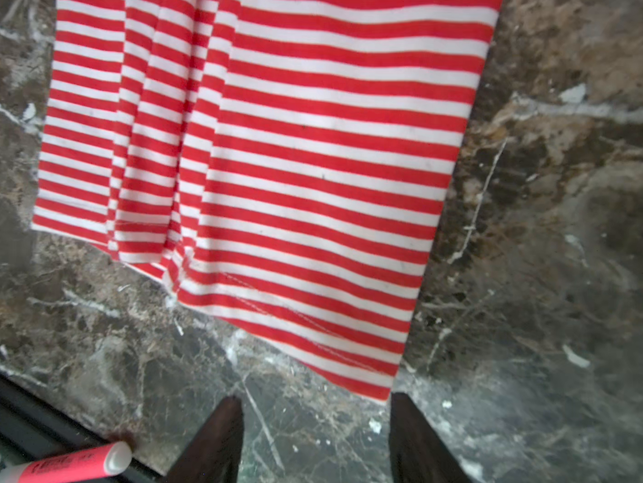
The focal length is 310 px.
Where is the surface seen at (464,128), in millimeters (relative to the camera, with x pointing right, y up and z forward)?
(52, 38, 111)

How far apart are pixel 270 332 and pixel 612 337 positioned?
0.418 ft

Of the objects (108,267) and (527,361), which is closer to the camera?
(527,361)

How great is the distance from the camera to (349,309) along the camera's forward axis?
13.1cm

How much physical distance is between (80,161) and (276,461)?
0.181m

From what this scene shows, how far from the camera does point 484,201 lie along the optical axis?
0.116 meters

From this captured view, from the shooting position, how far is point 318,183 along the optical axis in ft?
0.426

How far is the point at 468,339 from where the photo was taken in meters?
0.124

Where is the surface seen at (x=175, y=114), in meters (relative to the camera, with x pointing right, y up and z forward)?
(-0.067, 0.055, 0.140)

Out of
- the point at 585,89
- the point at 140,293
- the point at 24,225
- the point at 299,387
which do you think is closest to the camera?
the point at 585,89

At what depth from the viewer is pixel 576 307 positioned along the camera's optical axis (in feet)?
0.366

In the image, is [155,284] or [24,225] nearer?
[155,284]

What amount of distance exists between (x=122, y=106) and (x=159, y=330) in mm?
110

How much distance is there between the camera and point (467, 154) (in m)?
0.117

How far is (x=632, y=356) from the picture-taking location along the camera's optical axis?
109 millimetres

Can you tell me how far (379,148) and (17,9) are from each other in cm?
23.0

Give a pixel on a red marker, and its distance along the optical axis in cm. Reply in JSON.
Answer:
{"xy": [67, 469], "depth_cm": 19.0}

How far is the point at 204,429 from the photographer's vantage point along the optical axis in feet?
0.257
